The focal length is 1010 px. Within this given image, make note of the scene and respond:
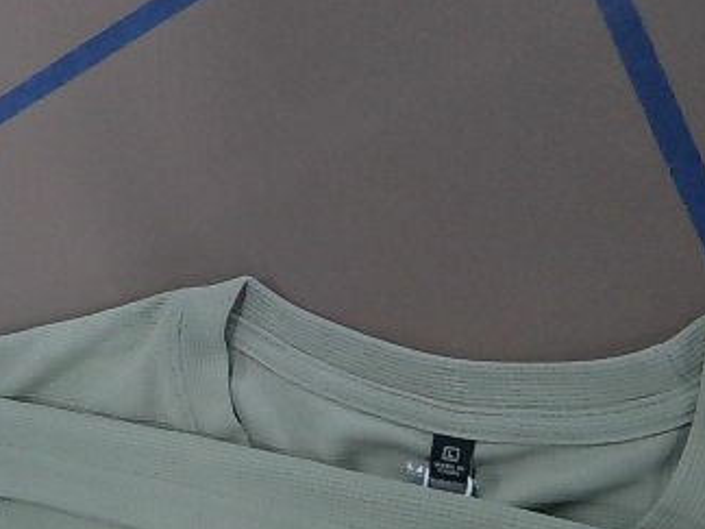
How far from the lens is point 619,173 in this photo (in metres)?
0.323

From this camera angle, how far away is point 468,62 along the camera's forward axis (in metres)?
0.339

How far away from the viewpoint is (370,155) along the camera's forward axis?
1.146 ft

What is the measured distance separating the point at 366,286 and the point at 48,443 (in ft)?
0.476

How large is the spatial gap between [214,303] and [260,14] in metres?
0.104

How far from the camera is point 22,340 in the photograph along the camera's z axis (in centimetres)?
39.4

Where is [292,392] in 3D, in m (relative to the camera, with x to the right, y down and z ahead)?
(-0.022, 0.046, 0.359)

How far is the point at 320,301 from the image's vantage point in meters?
0.355

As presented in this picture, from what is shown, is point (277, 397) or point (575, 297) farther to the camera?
point (277, 397)

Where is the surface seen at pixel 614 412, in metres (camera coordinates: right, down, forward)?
(0.083, 0.047, 0.322)

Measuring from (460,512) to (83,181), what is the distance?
0.619 ft

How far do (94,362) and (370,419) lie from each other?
112 mm

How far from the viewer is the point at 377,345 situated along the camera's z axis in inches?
13.69

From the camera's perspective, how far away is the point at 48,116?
392 millimetres

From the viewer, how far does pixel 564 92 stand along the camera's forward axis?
1.078 ft

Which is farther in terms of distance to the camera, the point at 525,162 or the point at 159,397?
the point at 159,397

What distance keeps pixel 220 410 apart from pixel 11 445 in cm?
9.6

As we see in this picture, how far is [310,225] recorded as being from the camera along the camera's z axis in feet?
1.169

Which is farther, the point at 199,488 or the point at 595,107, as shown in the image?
the point at 199,488

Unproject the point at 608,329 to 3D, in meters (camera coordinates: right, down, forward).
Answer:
(0.081, 0.021, 0.323)

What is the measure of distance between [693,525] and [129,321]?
0.682ft
